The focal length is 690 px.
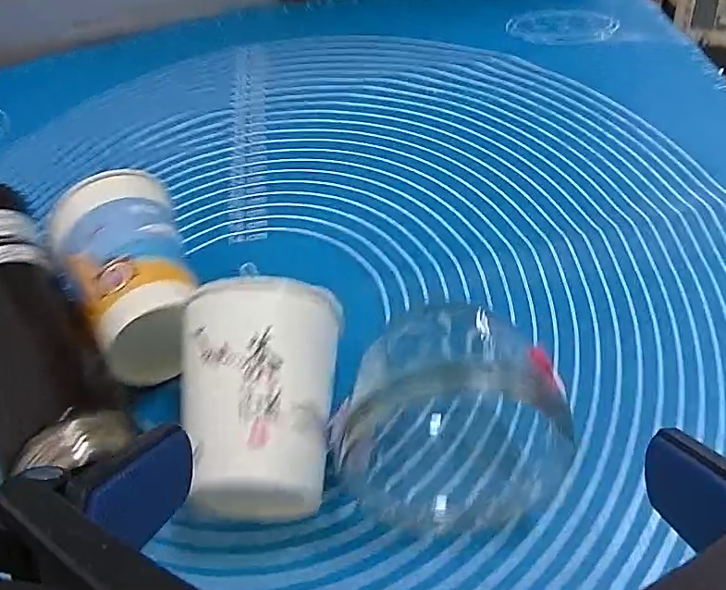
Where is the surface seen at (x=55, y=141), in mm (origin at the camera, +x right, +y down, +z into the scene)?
(-226, -109, 460)

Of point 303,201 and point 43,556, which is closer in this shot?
point 43,556

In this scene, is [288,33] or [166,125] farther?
[288,33]

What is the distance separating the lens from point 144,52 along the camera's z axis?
527 mm

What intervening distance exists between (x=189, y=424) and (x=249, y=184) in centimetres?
19.1

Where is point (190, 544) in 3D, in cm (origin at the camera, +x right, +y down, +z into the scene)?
(-7.2, 10.2, 26.4)

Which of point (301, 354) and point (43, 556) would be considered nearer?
point (43, 556)

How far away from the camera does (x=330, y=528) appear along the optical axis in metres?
0.264

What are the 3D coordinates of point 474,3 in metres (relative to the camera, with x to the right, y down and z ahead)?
(0.088, -0.237, 0.521)

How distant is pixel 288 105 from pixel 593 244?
0.735 feet

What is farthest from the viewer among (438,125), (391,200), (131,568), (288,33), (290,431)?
(288,33)

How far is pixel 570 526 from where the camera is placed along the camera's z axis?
0.251 m

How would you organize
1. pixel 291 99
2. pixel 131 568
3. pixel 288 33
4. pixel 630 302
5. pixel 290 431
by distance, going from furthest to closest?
1. pixel 288 33
2. pixel 291 99
3. pixel 630 302
4. pixel 290 431
5. pixel 131 568

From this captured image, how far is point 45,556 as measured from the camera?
0.078m

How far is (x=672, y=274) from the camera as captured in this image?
0.323m

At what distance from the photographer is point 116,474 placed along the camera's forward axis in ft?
0.366

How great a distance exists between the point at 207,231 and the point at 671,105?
1.001ft

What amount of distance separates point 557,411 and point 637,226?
0.168 meters

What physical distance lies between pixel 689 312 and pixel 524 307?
0.269ft

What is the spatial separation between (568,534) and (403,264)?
0.159m

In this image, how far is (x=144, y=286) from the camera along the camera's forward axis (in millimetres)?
282

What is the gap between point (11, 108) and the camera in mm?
503

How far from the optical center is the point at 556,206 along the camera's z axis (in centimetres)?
36.3
